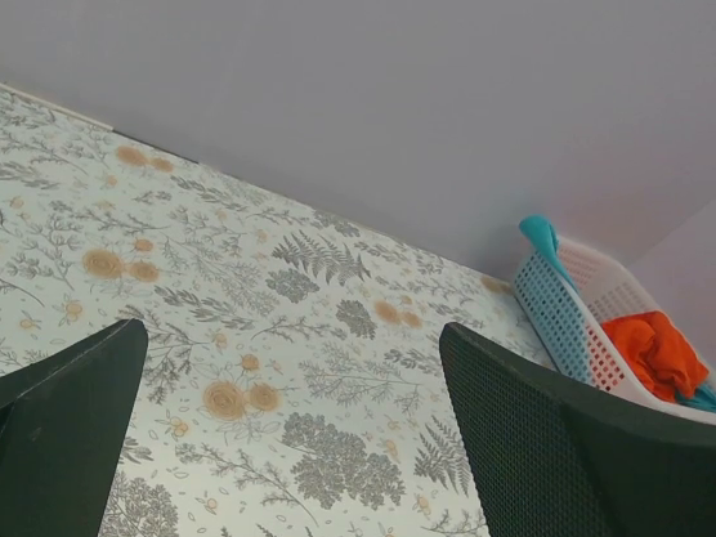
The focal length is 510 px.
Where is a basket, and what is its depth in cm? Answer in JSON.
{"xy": [565, 318], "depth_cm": 74.7}
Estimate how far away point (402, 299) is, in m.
0.704
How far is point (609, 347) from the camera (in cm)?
66.3
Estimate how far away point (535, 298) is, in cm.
81.8
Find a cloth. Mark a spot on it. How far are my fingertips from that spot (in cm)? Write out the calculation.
Where the fingertips would meet: pixel (289, 333), depth: about 14.9 cm
Cloth: pixel (652, 345), depth: about 75.4 cm
Ahead = object depth - fingertip depth = 75.4 - 14.9 = 60.5 cm
Right of the fingertips: about 54.3 cm
Down from the fingertips: about 9.2 cm
Total distance = sqrt(ahead^2 + right^2 + down^2) = sqrt(60.5^2 + 54.3^2 + 9.2^2) = 81.8 cm
